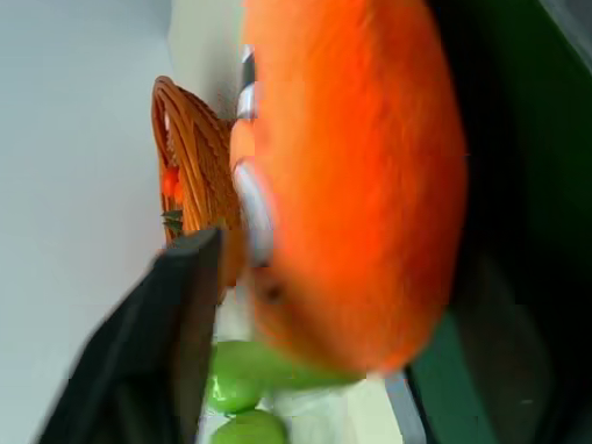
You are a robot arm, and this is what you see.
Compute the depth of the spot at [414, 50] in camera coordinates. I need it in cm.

7.9

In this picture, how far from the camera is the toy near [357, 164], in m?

0.074

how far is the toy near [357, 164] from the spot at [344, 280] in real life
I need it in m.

0.021

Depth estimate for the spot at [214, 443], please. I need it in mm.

404

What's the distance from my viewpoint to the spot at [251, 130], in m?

0.089

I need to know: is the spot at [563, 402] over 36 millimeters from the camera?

yes

